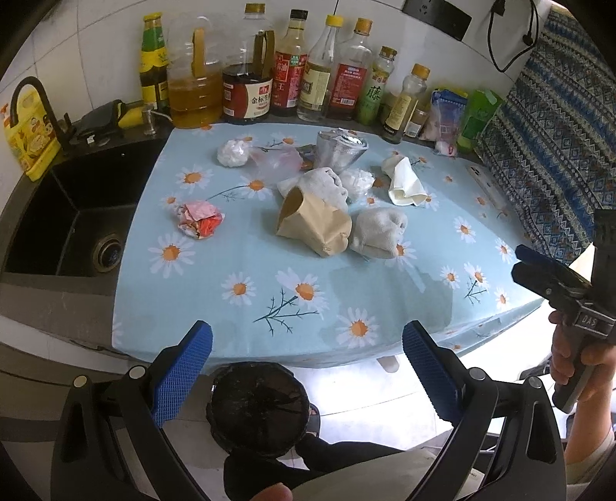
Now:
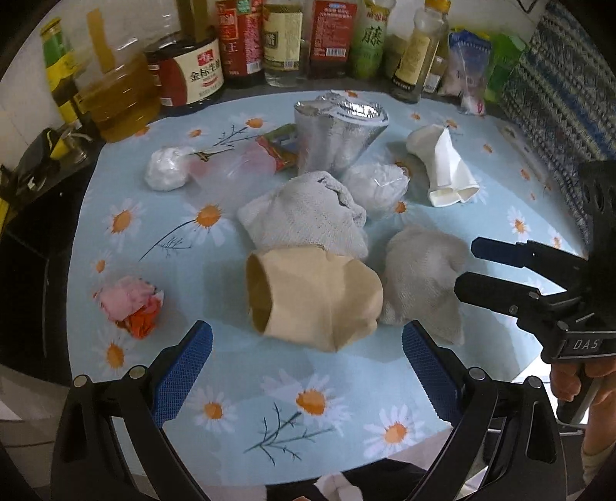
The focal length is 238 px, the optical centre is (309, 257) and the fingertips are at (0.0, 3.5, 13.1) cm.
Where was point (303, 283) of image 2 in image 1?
[312, 207]
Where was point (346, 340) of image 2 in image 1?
[330, 249]
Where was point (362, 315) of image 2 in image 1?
[339, 230]
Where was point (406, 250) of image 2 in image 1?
[368, 212]
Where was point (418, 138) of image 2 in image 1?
[388, 162]
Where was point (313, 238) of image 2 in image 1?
[318, 196]
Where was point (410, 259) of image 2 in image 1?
[369, 215]
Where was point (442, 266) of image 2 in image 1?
[387, 218]
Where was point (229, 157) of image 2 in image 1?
[276, 153]
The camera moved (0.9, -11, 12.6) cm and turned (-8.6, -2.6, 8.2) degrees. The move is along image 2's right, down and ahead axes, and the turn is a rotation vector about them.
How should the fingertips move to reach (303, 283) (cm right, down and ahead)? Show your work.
In image 1: (312, 207)
Lens distortion: small
Without the rotation = (312, 207) rotated by (8.6, 2.6, -8.2) degrees = (313, 168)
Parallax in y = 168 - 283 = -115 px
Pixels from centre = 168 - 257 = -89 px
Depth = (focal length · move down - pixels from centre · move ahead) / parallax = (238 · (-11) - (-89) · 12.6) / (-115) = (-2618 - (-1121.4)) / (-115) = -1496.6 / (-115) = 13.0 cm
Right of the camera = (x - centre x) · depth / focal length = (303 - 309) · 13.0 / 238 = -0.3 cm
Down from the camera = (y - centre y) · depth / focal length = (283 - 257) · 13.0 / 238 = 1.4 cm
From the fingertips = (right, down, depth) - fingertips = (-0.3, 1.4, 13.0) - (0.0, 3.5, 13.1) = (-0.3, -2.1, -0.1) cm
Between the fingers? no
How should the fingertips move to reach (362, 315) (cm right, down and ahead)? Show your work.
In image 1: (339, 230)
Lens distortion: small
Without the rotation = (339, 230) rotated by (8.6, 2.6, -8.2) degrees = (344, 188)
Parallax in y = 188 - 315 = -127 px
Pixels from centre = 188 - 257 = -69 px
Depth = (focal length · move down - pixels from centre · move ahead) / parallax = (238 · (-11) - (-69) · 12.6) / (-127) = (-2618 - (-869.4)) / (-127) = -1748.6 / (-127) = 13.8 cm
Right of the camera ≈ 3.2 cm
Down from the camera ≈ 3.5 cm
From the fingertips = (right, down, depth) - fingertips = (3.2, 3.5, 13.8) - (0.0, 3.5, 13.1) = (3.2, 0.0, 0.7) cm
Between the fingers? maybe
